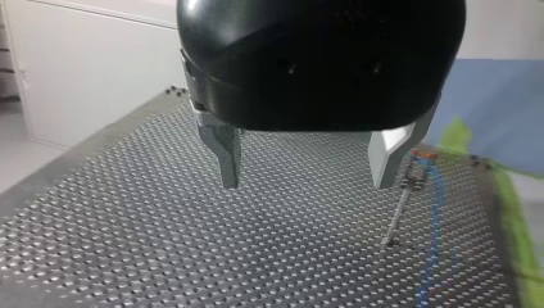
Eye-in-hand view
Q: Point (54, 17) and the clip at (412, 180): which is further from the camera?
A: The farther one is point (54, 17).
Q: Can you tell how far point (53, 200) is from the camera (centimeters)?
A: Point (53, 200) sits about 60.0 cm away.
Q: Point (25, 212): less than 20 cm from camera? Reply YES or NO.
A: NO.
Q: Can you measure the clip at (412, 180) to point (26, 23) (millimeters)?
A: Around 1711 mm.
